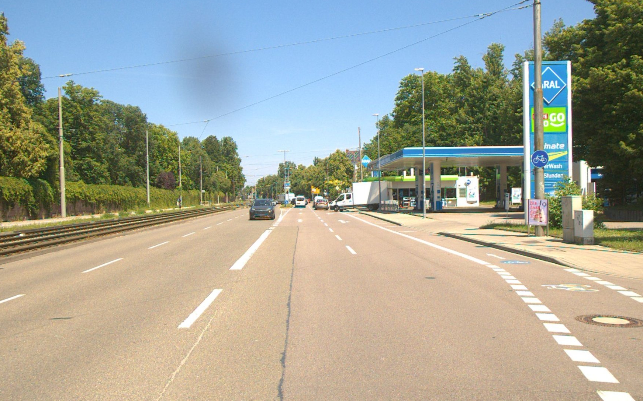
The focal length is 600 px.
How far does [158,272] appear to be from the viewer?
12413mm

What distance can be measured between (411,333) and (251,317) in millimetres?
2031

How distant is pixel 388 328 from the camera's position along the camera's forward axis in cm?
689

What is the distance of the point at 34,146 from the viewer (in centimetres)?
4452

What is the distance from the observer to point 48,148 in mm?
45987

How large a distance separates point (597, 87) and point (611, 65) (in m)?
1.60

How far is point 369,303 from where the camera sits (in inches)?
339

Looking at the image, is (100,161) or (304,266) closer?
(304,266)

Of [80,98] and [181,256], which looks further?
[80,98]

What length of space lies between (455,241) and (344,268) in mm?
9750

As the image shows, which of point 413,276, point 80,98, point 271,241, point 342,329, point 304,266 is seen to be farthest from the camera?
point 80,98

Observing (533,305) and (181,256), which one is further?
(181,256)

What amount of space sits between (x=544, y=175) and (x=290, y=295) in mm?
19335

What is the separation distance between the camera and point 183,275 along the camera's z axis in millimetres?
11822

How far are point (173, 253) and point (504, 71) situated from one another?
71.2 m

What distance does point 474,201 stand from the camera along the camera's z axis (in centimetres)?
7902

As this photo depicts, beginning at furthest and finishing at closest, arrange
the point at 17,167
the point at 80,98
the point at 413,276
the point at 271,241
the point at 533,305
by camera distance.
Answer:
1. the point at 80,98
2. the point at 17,167
3. the point at 271,241
4. the point at 413,276
5. the point at 533,305

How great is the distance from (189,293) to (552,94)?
68.1 ft

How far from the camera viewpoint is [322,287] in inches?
400

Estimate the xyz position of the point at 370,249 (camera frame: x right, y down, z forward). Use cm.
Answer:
(147, 141, 1799)

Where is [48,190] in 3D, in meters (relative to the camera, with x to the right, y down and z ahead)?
(-22.07, -0.80, 47.91)

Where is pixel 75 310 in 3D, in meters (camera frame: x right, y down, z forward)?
(-3.35, 1.43, 8.10)

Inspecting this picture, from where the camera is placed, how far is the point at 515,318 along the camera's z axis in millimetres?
7603
